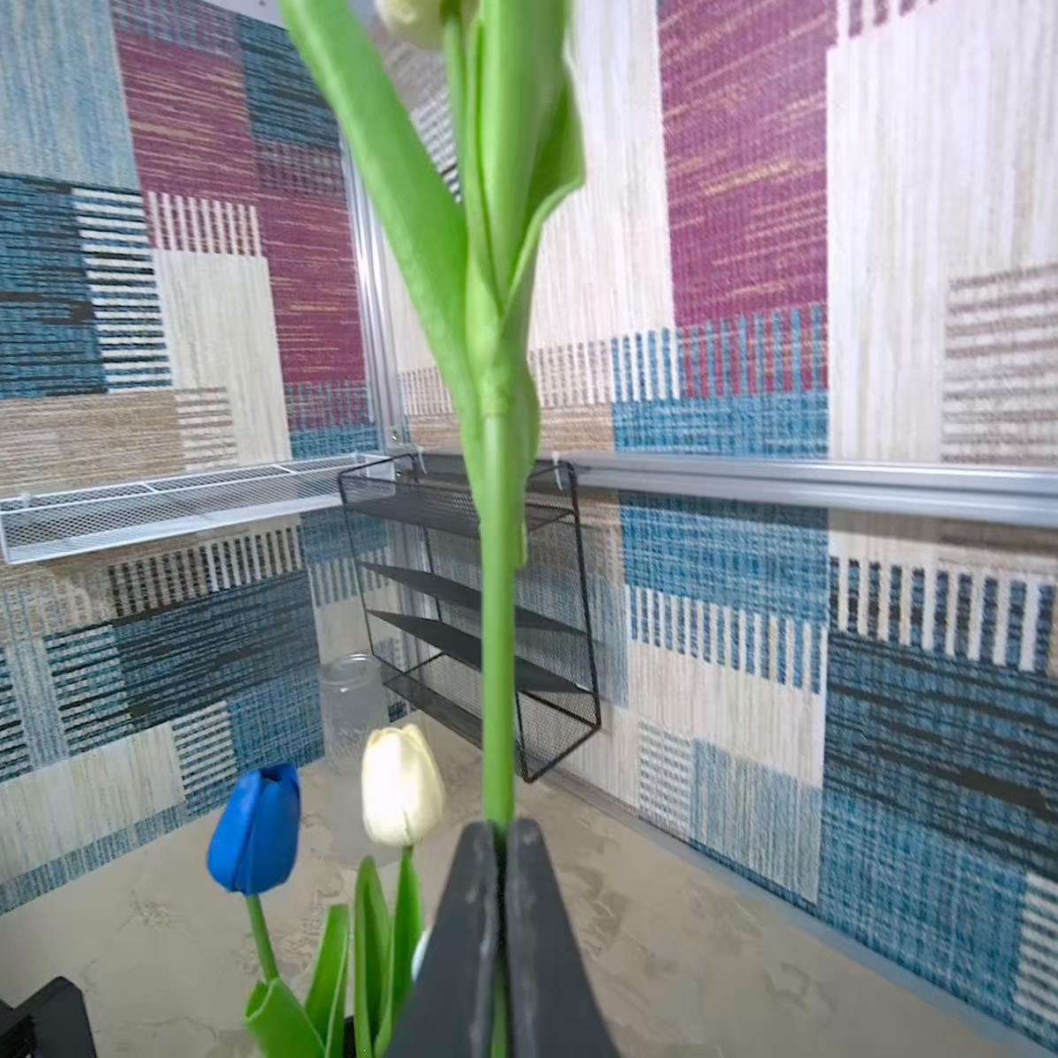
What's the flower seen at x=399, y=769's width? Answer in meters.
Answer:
about 0.033 m
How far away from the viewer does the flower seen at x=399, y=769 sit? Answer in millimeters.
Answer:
about 248 mm
